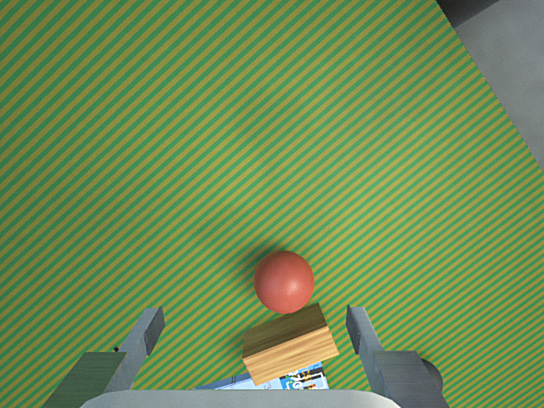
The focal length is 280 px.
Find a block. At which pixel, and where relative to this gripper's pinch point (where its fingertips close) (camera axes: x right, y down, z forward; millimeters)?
[287, 344], offset (23, 77, 125)

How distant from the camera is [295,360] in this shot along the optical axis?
10.69 inches

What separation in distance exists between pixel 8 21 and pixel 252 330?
36.6 centimetres

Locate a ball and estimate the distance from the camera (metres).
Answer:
(284, 281), 0.244 metres

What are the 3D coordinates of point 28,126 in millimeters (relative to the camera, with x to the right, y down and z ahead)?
(-226, -72, 263)

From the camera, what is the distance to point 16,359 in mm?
306

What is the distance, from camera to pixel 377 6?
25.8 centimetres

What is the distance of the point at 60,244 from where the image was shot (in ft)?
0.935

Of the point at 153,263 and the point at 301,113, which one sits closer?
the point at 301,113

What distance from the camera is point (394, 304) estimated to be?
0.316m

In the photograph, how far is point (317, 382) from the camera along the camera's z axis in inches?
12.46

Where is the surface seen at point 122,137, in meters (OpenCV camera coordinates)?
(-0.141, -0.063, 0.269)

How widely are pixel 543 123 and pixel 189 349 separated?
1.638 feet

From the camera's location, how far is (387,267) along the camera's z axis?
1.006ft

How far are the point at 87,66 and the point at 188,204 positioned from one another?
152 mm

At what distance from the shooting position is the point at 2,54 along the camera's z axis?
251mm

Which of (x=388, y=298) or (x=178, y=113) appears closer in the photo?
(x=178, y=113)

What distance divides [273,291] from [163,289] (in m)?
0.128

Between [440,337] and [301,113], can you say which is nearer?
[301,113]
